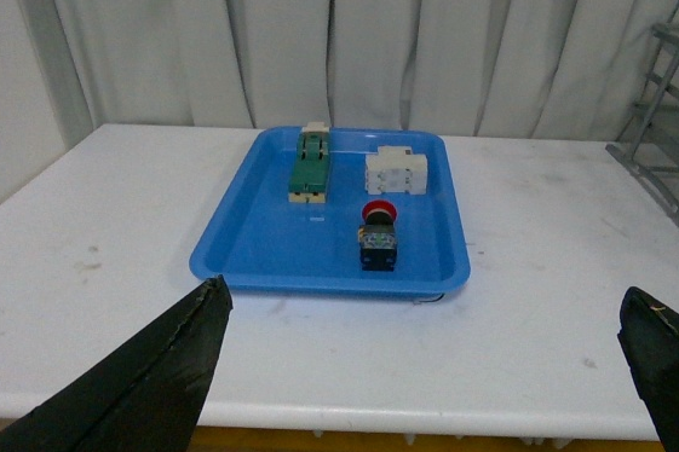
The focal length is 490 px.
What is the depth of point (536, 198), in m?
0.64
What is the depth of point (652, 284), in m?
0.50
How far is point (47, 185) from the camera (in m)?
0.61
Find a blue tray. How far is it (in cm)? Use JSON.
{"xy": [277, 245], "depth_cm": 52.5}
